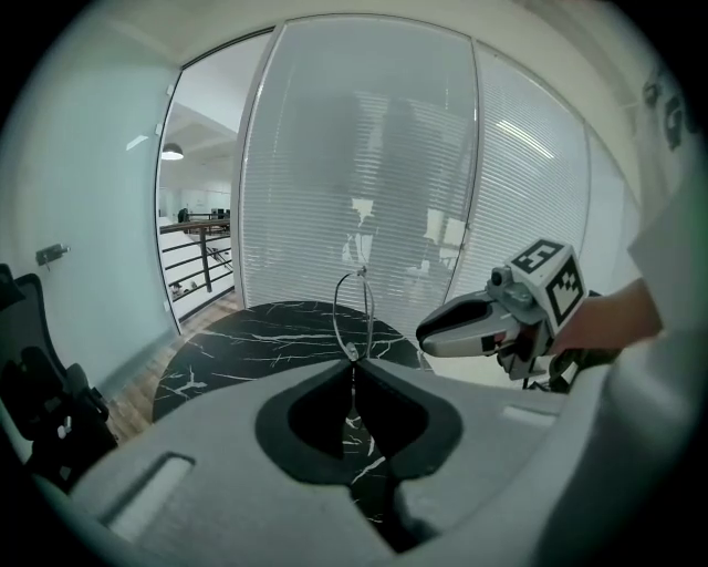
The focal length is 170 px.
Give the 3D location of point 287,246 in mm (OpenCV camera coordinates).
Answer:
(-318, -162, 764)

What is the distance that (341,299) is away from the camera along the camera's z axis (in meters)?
0.82

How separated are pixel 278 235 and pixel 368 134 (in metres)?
0.61

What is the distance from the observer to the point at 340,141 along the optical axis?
593 mm

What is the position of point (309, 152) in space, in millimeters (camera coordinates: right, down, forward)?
(-193, -560, 616)

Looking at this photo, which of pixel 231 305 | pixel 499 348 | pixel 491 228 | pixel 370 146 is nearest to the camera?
pixel 499 348

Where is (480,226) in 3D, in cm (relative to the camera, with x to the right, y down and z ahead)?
(59.9, -25.2, 65.6)

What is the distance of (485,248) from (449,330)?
2.560ft

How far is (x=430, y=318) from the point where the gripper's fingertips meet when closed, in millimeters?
125

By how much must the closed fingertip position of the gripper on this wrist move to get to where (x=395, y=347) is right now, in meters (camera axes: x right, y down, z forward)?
(0.144, 0.189, 0.459)

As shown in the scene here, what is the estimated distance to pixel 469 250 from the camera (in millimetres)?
697

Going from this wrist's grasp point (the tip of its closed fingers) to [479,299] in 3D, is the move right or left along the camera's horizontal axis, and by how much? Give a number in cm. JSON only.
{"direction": "right", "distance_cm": 15.4}

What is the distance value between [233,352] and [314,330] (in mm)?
281

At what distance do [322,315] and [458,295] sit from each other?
0.68m

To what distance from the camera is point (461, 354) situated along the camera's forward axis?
0.15 meters

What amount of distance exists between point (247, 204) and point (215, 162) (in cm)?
488.4

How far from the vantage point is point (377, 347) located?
22.01 inches

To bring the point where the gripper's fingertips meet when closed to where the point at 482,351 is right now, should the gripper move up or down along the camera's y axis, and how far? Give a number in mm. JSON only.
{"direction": "down", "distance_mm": 20}

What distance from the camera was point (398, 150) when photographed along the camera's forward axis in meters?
0.59

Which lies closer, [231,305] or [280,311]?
[280,311]

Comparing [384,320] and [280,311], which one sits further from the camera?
[384,320]

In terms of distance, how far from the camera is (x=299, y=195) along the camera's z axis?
683 mm

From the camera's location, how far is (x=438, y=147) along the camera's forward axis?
567 mm

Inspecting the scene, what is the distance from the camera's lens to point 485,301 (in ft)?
0.57

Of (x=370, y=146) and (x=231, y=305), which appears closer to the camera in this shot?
(x=370, y=146)

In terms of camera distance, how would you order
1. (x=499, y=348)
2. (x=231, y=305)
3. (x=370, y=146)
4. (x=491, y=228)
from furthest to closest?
(x=231, y=305), (x=491, y=228), (x=370, y=146), (x=499, y=348)

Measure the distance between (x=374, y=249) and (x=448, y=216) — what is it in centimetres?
37.0
